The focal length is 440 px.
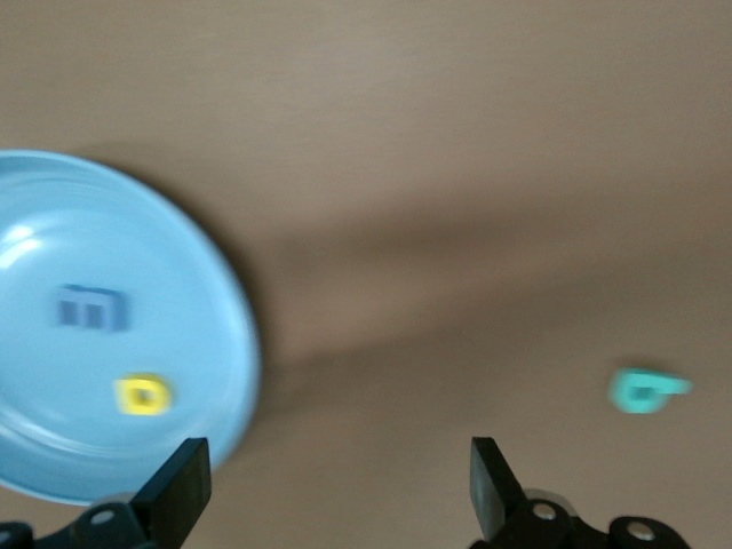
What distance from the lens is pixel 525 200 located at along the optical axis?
0.750ft

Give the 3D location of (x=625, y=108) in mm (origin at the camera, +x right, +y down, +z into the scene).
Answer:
(126, -84, 216)

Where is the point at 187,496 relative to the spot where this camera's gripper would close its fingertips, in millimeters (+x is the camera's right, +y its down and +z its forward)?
(-44, 2, -33)

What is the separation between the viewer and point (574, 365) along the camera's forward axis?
9.99 inches

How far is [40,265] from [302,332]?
0.474 ft

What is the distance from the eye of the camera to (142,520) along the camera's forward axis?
10.9cm

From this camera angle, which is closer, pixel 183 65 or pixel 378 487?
pixel 183 65

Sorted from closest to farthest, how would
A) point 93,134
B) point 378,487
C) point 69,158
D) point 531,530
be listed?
1. point 531,530
2. point 69,158
3. point 93,134
4. point 378,487

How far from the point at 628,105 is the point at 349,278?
0.538 feet

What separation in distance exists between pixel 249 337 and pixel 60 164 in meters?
0.119

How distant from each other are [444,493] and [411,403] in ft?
0.224

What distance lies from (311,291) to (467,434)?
0.128 metres

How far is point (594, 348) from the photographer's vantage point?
0.823 ft

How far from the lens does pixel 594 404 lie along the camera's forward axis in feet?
0.855

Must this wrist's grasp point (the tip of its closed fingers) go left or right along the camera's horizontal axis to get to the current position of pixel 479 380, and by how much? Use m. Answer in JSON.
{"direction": "right", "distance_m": 0.074}

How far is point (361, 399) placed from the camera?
0.855 feet

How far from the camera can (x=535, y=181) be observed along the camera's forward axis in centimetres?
22.6

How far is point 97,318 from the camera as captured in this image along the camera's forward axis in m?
0.240

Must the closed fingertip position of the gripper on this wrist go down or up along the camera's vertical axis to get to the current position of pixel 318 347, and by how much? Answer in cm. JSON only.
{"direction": "up", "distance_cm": 2.4}

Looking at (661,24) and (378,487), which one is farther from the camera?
(378,487)

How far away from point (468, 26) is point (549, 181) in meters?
0.085

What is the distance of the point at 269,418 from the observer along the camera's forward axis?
26.4 cm

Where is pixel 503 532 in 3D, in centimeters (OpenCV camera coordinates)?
(3.0, 5.6, 9.7)

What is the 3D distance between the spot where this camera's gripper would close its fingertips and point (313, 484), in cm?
13.3

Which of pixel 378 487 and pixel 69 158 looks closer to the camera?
pixel 69 158

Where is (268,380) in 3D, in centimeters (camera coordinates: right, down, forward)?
(-5.9, 5.9, 25.7)

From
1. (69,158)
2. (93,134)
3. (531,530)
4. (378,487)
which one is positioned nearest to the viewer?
(531,530)
